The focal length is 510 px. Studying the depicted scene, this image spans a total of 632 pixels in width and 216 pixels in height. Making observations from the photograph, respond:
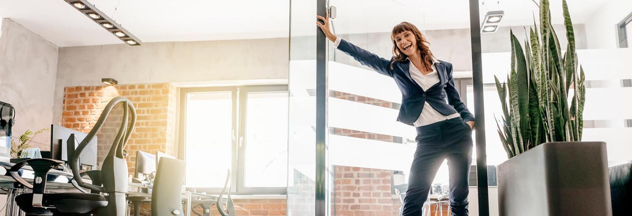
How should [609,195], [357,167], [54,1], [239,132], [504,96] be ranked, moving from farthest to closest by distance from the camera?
[239,132] → [54,1] → [357,167] → [504,96] → [609,195]

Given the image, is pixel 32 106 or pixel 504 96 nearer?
pixel 504 96

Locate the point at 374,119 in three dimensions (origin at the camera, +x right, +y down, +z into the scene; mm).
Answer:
(324, 65, 2859)

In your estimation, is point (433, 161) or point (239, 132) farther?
point (239, 132)

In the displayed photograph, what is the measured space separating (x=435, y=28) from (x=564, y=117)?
4.78 m

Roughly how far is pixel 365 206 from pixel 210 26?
4.45 meters

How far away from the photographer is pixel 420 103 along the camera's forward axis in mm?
2367

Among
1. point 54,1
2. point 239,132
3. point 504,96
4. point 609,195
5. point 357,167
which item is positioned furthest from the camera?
point 239,132

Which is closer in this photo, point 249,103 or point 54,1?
point 54,1

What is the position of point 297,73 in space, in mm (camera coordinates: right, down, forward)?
(-100, -183, 2768)

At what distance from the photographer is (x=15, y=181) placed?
3.10m

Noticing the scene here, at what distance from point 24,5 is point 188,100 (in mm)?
2277

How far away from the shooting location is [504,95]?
2168mm

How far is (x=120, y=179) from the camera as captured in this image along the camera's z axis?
2.33 m

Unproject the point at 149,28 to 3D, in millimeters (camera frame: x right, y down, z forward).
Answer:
(-2122, -1009, 6547)

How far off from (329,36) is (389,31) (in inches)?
23.2

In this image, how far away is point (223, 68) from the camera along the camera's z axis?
682cm

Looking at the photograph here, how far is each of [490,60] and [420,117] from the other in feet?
13.4

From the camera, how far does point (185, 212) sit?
594 centimetres

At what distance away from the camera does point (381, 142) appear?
286 cm

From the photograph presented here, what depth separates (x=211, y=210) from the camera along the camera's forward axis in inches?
254

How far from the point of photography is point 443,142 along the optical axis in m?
2.30

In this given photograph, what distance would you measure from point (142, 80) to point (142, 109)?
0.41 meters
